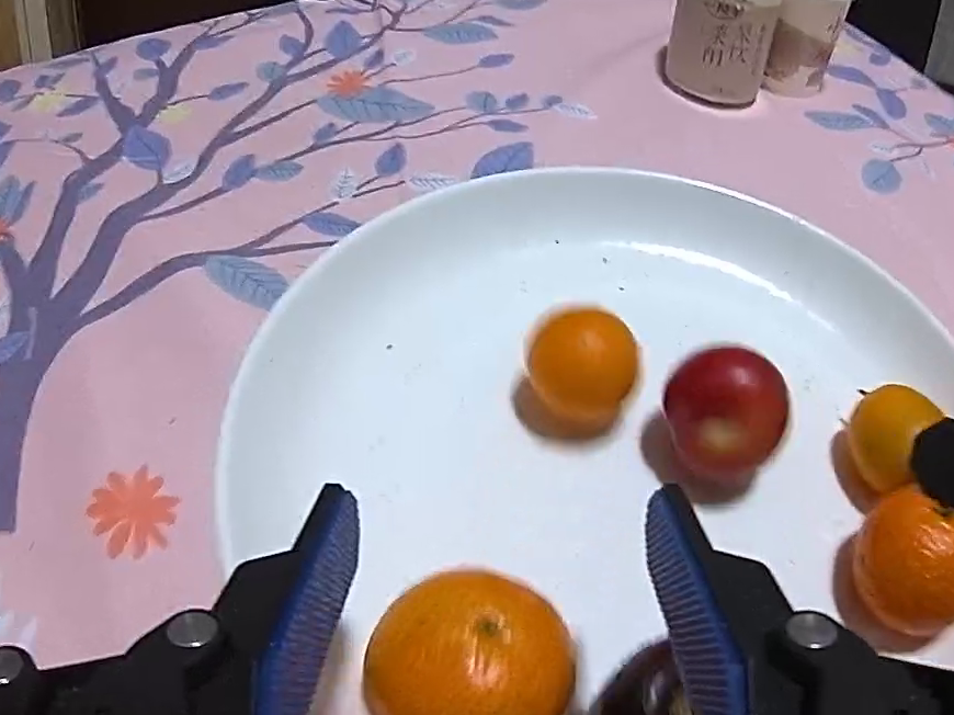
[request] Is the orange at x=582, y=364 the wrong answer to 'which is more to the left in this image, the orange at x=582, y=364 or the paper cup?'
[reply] No.
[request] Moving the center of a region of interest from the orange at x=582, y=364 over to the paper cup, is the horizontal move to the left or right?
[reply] Right.
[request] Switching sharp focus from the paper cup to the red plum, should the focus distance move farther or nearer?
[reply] Nearer.
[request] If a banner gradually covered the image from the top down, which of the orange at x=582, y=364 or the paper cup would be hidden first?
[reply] The paper cup.
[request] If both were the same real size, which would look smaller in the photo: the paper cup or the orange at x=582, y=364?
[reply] The paper cup.
